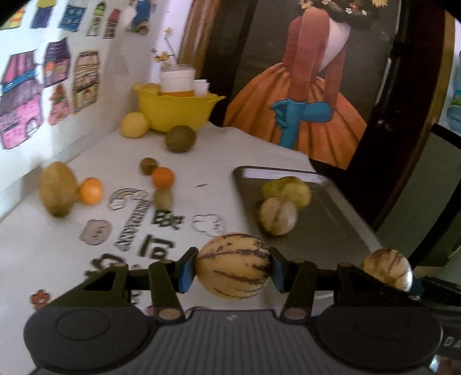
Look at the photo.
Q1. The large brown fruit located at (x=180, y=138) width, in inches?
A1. 2.4 inches

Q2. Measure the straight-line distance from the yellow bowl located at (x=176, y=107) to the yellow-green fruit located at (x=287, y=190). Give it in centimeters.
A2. 27.9 centimeters

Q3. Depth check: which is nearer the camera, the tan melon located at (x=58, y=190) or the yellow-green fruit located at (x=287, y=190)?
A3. the tan melon

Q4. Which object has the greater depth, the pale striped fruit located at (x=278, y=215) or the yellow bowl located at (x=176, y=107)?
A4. the yellow bowl

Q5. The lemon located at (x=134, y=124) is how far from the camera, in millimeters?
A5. 384 millimeters

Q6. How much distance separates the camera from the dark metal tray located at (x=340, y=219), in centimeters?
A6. 32.1 centimeters

